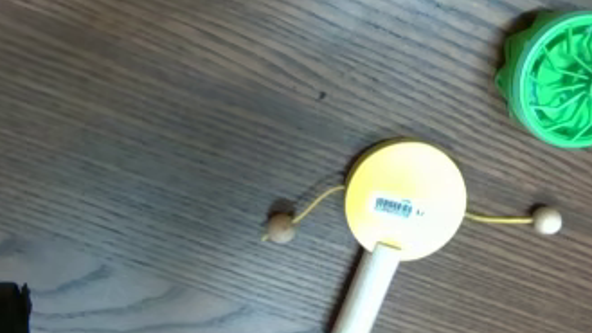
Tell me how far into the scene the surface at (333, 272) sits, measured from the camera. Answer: ~258mm.
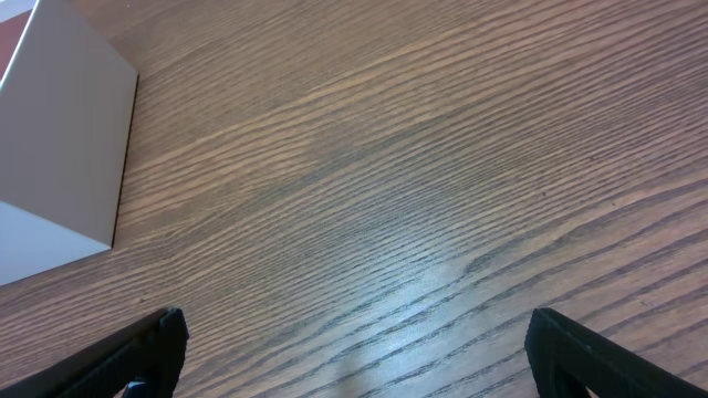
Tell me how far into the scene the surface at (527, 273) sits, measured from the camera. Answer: ~172mm.
